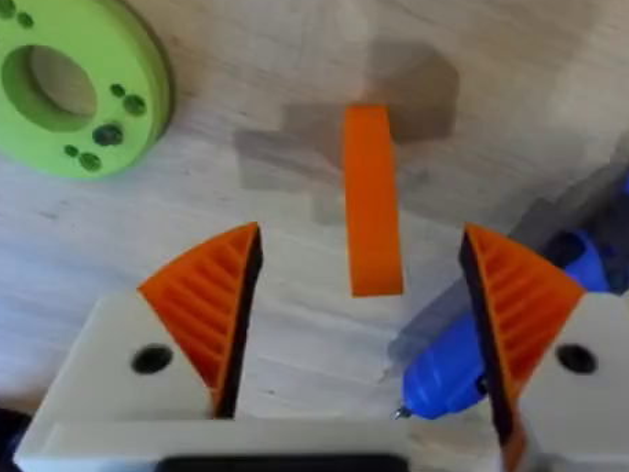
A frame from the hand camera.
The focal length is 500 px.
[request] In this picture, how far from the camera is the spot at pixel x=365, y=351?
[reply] 0.343 meters
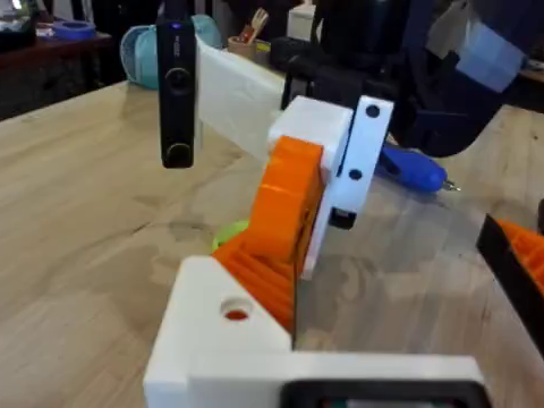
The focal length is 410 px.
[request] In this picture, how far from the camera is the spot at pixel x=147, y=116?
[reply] 0.663 meters
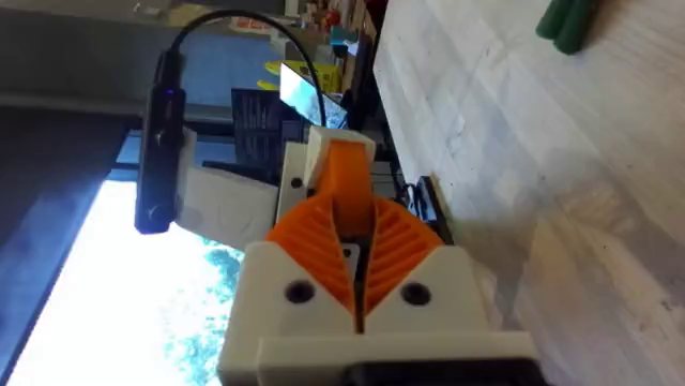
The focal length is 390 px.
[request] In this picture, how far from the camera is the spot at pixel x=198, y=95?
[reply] 3.335 meters
